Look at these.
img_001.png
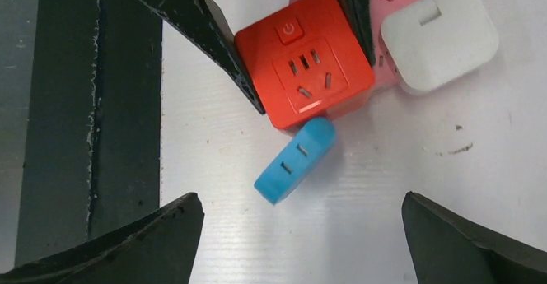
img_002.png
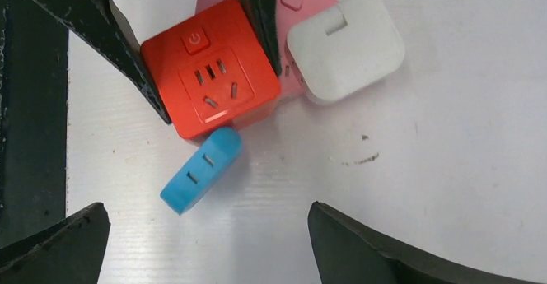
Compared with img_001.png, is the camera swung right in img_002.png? yes
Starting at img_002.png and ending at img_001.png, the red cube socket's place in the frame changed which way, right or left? right
